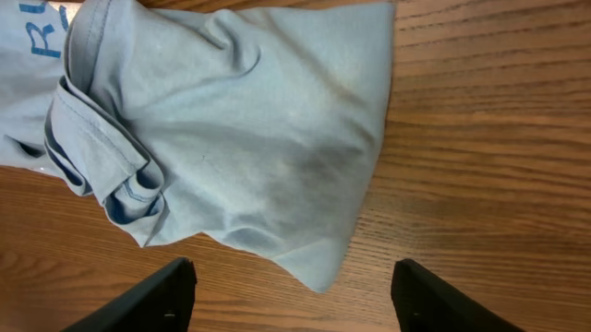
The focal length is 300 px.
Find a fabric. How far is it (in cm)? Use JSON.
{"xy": [214, 124], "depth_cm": 20.6}
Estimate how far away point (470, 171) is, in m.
0.180
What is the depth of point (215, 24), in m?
0.190
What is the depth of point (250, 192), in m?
0.204
